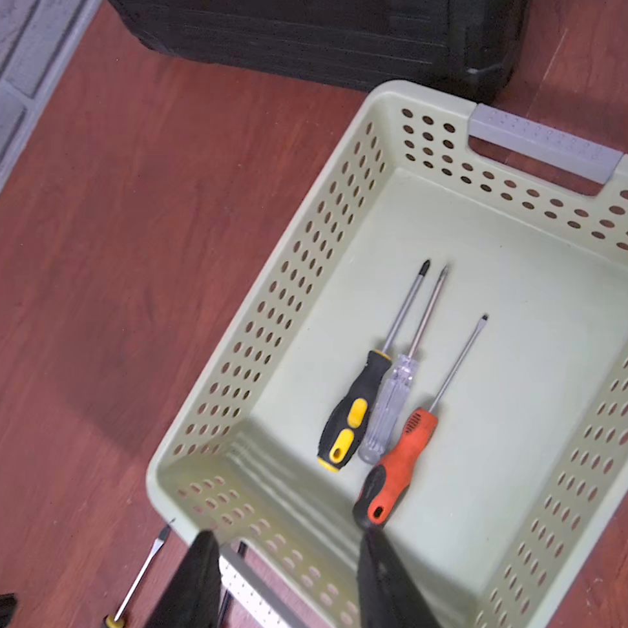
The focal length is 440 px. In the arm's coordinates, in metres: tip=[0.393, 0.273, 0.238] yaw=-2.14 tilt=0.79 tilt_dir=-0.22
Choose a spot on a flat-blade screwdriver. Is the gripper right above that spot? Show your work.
Flat-blade screwdriver: pixel (397, 386)
Going straight down, the gripper lands at: (403, 478)
Gap right in the picture ≈ -0.001 m
Gap up in the picture ≈ 0.056 m
Picture right, in the arm's axes = (cos(yaw), sin(yaw)) = (cos(-2.14), sin(-2.14)) = (-0.539, -0.842)
Picture up, in the arm's axes = (-sin(yaw), cos(yaw)) = (0.842, -0.539)
Move = gap right × picture right + gap up × picture up = -0.001 × (-0.539, -0.842) + 0.056 × (0.842, -0.539) = (0.048, -0.029) m
New position = tip + move = (0.393, 0.273) + (0.048, -0.029) = (0.441, 0.244) m
Length of the move = √(0.048² + (-0.029)²) = 0.056 m
Lined up (within 0.02 m)? 0.056 ≥ 0.02, so no
